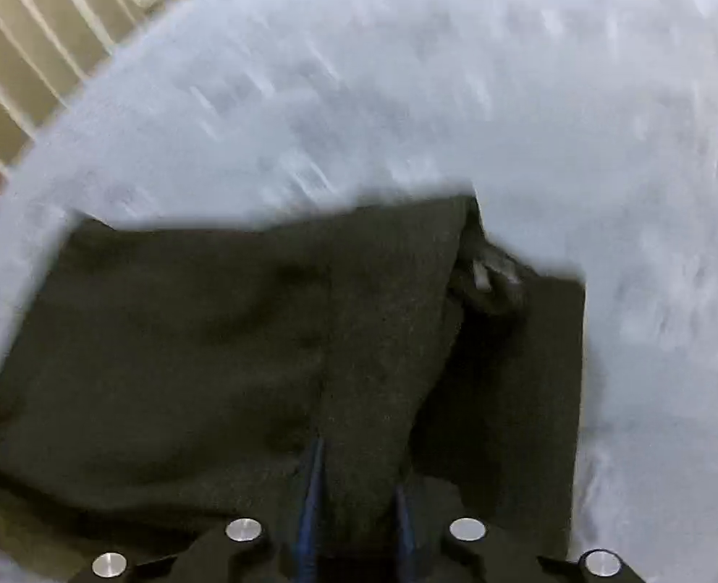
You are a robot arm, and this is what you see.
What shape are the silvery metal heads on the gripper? Round
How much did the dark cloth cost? I can't tell the dark cloth's price from a photo.
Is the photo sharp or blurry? Blurry, with motion blur
Which is closer to where the photo was taken from, the spot seen at (213, 352) or point (249, 442)? Point (249, 442).
Which is further into the scene, point (619, 109) or point (110, 430)? Point (619, 109).
